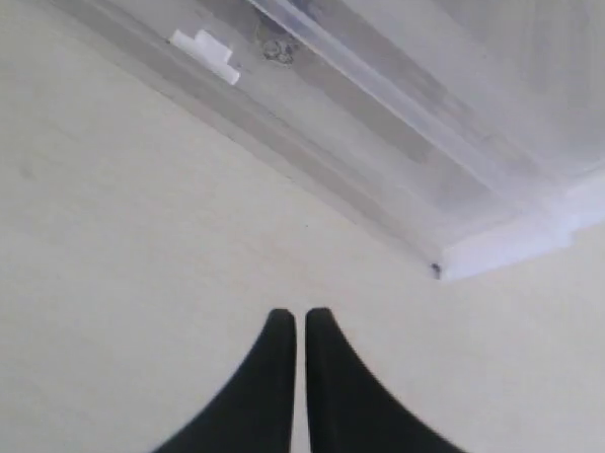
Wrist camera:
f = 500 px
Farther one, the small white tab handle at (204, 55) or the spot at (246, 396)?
The more distant is the small white tab handle at (204, 55).
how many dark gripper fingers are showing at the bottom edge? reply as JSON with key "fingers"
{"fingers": 2}
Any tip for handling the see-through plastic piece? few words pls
Grip gently, avoid cracking it
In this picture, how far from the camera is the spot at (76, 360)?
I'd say 17.3cm.
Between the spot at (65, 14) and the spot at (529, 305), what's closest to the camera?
Closer: the spot at (65, 14)
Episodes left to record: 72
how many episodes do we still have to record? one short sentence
There are 72 episodes left to record.
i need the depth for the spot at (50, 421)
About 16.4cm from the camera.
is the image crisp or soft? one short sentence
The image is soft and somewhat blurry.
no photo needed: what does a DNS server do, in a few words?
Translates domain names to IP addresses
